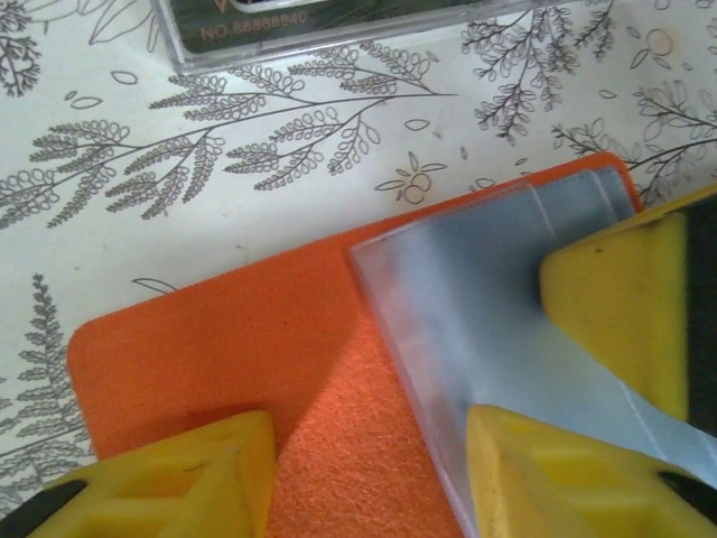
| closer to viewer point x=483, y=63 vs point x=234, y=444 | Point x=234, y=444 |
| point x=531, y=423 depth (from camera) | 8.0cm |
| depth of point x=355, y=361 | 10.1cm |
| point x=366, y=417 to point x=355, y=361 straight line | 1.3cm |
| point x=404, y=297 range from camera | 10.5cm |
